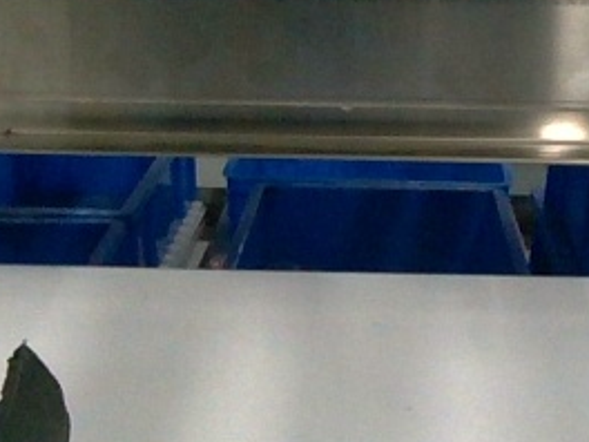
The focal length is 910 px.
point (578,226) depth from viewpoint - 95 cm
deeper object, point (233,313) vs point (108,246) - point (108,246)
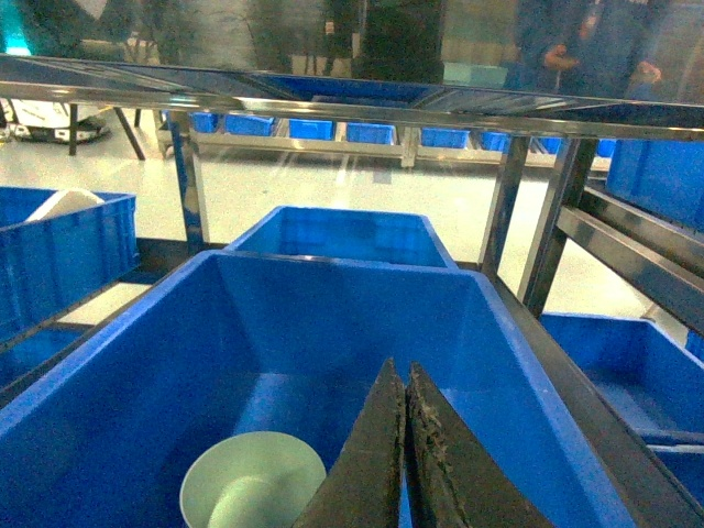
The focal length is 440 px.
point (183,243) depth from viewpoint - 102 cm
deeper object, point (636,167) vs point (31,271) - point (636,167)
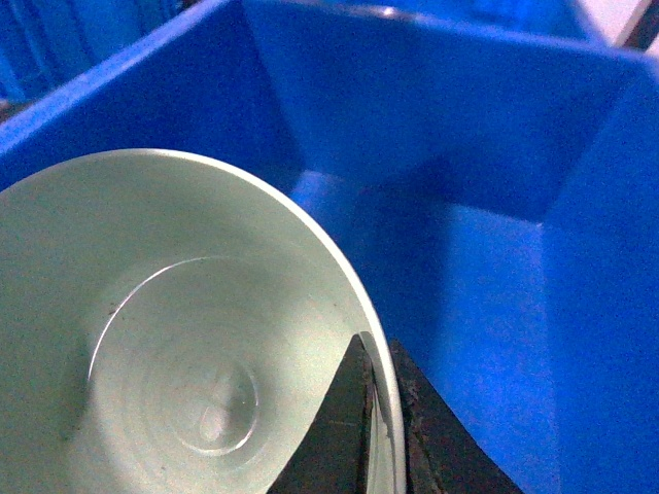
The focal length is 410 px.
point (224,345) depth from viewpoint - 12 cm
deeper object, point (191,334) vs point (632,112) - point (632,112)
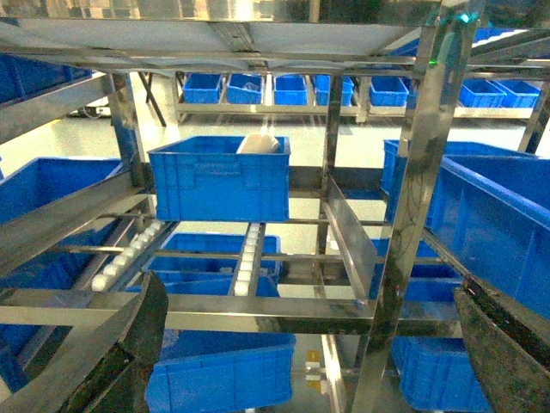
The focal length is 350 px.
point (35,393) depth from viewpoint - 6 cm
deeper object, point (314,174) vs point (248,236) - point (314,174)
